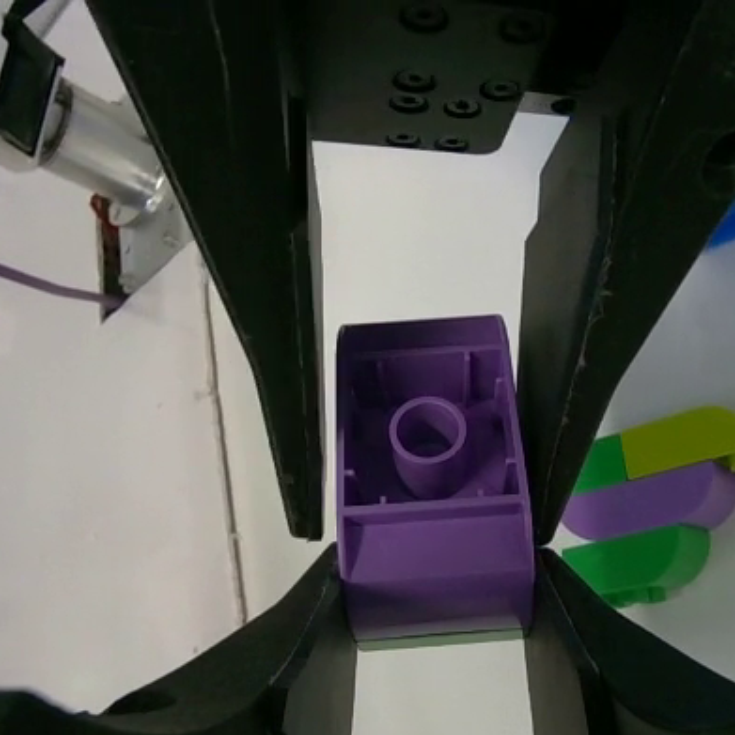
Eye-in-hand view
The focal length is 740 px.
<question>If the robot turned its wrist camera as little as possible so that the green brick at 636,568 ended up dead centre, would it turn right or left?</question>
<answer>Right.</answer>
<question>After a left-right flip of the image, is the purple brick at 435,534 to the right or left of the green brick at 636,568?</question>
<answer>Right.</answer>
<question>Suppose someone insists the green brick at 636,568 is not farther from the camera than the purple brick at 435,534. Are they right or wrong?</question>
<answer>Wrong.</answer>
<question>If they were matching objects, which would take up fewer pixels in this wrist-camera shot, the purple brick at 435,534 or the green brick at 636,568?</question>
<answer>The green brick.</answer>
